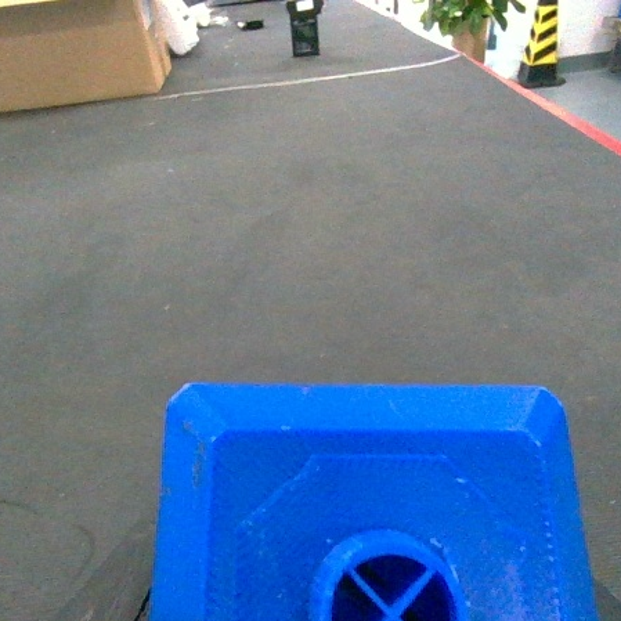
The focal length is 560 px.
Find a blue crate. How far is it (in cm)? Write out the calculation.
Location: (345, 524)
Endpoints: (159, 524), (580, 524)
Size in the image = 580 - 159 = 421 px
Actual size ≈ 4.8 cm
Distance from the camera = focal length × actual size / size in the image = 560 × 4.8 / 421 = 6.4 cm
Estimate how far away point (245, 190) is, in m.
0.817
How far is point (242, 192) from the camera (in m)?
0.809
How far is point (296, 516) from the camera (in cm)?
6.2
